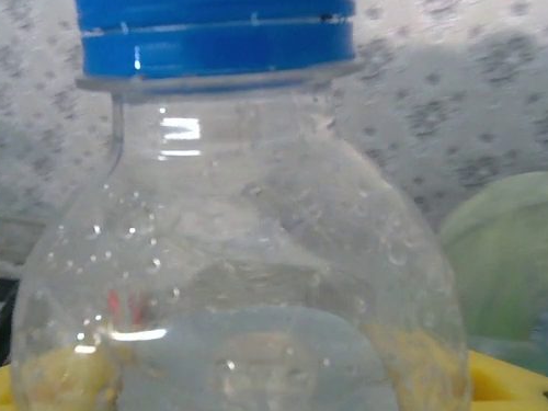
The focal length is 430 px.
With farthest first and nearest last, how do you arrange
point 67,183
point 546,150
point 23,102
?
point 67,183 > point 23,102 > point 546,150

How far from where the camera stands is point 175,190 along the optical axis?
75 millimetres

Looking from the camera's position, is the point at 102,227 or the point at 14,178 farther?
the point at 14,178

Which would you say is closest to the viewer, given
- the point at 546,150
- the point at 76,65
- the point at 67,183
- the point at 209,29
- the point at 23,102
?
the point at 209,29

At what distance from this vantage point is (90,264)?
0.071 meters

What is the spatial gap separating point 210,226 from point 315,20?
39 mm

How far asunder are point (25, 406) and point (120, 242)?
0.027 m

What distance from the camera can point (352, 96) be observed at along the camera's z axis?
447mm

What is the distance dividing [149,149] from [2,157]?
2.475ft

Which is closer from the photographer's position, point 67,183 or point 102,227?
point 102,227

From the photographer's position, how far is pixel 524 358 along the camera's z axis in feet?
1.128

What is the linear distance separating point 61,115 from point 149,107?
0.590 meters

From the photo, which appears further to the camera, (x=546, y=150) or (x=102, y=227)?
(x=546, y=150)

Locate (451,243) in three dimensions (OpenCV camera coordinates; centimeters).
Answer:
(10.5, 2.3, 26.3)

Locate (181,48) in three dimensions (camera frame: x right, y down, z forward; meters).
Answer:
(-0.014, -0.024, 0.064)

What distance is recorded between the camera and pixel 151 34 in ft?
0.206

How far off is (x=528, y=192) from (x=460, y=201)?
0.236m

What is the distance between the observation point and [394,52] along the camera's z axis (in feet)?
1.325

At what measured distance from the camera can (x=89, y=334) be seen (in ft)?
0.212

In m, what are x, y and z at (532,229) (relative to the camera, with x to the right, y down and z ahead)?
(0.167, 0.015, 0.286)

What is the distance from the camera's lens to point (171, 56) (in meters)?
0.064

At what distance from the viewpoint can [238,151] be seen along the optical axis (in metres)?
0.076

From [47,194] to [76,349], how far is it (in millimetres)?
758
